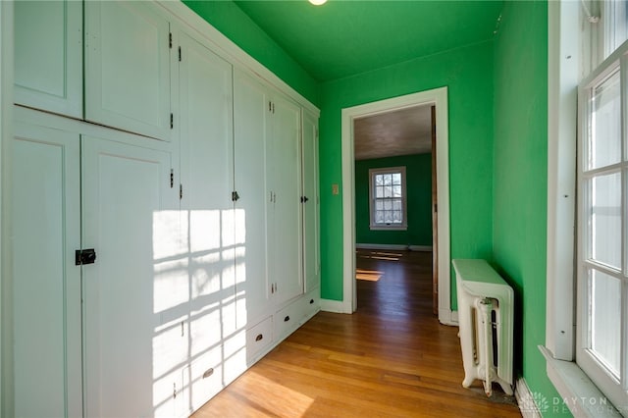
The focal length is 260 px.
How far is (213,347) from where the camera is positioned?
5.33ft

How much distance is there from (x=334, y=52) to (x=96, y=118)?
2133 mm

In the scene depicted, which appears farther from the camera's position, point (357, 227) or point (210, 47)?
point (357, 227)

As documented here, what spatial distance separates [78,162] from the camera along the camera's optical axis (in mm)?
1035

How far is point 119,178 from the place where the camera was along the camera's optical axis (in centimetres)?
118

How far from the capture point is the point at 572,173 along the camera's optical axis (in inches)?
38.8

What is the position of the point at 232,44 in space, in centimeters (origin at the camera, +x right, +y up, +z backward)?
(-57, 113, -179)

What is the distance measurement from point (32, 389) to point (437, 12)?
3124 millimetres

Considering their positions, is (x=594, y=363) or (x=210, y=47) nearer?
(x=594, y=363)

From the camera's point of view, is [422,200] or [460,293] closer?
[460,293]

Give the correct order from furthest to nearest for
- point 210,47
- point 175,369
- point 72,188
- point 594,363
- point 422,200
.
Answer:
1. point 422,200
2. point 210,47
3. point 175,369
4. point 72,188
5. point 594,363

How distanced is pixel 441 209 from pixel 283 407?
2167 mm

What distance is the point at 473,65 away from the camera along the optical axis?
2.48 metres

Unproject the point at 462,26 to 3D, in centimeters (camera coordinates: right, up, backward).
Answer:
(127, 155, -221)

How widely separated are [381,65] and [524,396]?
294cm

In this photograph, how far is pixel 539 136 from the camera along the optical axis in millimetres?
1258

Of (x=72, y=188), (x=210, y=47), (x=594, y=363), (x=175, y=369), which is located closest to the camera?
(x=594, y=363)

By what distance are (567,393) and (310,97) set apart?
9.62 ft

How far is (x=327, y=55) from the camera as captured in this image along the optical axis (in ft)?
8.41

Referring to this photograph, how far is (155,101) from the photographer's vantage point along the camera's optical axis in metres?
1.34

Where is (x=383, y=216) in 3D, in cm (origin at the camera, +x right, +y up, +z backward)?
(210, -22, -786)

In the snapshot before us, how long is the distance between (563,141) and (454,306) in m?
2.06

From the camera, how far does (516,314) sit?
1.62m
